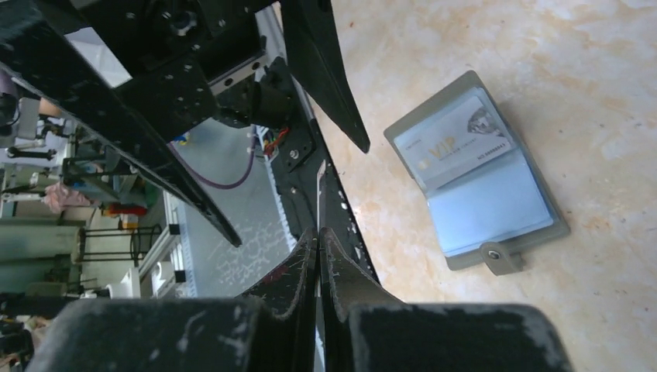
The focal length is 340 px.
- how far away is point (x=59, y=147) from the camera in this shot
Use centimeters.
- 244.6 cm
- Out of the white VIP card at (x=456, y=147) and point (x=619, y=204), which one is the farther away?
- The white VIP card at (x=456, y=147)
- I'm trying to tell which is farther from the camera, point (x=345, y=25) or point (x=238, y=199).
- Point (x=238, y=199)
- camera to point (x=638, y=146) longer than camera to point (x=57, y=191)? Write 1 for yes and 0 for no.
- 0
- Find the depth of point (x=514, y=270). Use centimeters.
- 26.9 cm
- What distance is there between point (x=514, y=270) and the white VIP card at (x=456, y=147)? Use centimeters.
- 11.4 cm
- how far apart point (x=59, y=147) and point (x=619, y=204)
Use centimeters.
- 313.3 cm
